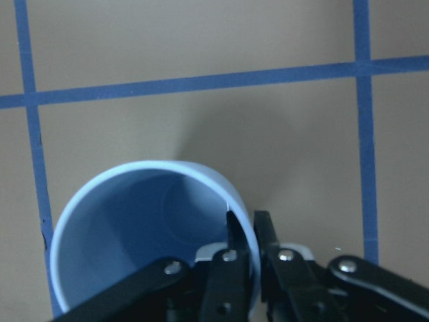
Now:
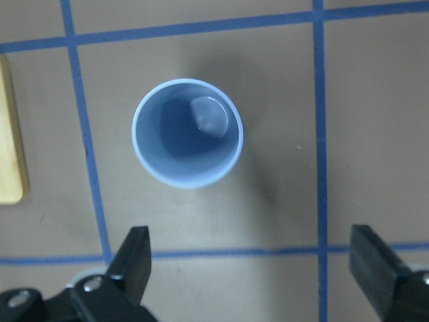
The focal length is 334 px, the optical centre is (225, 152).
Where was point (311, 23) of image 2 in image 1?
[353, 78]
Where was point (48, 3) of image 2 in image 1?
[4, 53]
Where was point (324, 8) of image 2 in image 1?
[372, 58]
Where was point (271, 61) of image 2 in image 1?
[298, 128]
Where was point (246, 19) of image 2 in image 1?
[263, 73]
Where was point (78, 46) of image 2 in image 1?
[39, 107]
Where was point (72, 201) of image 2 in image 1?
[25, 310]
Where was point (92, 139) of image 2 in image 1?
[53, 228]
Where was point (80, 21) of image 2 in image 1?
[44, 75]
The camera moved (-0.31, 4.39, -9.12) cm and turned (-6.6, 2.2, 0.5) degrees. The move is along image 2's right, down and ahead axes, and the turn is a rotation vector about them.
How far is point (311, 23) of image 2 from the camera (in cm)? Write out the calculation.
In image 1: (353, 78)
Lens distortion: small
Without the rotation = (353, 78) rotated by (6.6, -2.2, -0.5) degrees = (342, 37)
Parallax in x = 342 - 311 = 31 px
Pixels from centre = 342 - 225 = 117 px
Depth = (focal length · move right - pixels from centre · move ahead) / parallax = (334 · (-0.31) - 117 · (-9.12)) / 31 = (-103.54 - (-1067.04)) / 31 = 963.5 / 31 = 31.1 cm
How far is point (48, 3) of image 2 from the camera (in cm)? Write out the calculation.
In image 1: (4, 53)
Lens distortion: small
Without the rotation = (4, 53) rotated by (6.6, -2.2, -0.5) degrees = (-26, 8)
Parallax in x = -26 - 48 = -74 px
Pixels from centre = -26 - 225 = -251 px
Depth = (focal length · move right - pixels from centre · move ahead) / parallax = (334 · (-0.31) - (-251) · (-9.12)) / (-74) = (-103.54 - 2289.12) / (-74) = -2392.66 / (-74) = 32.3 cm
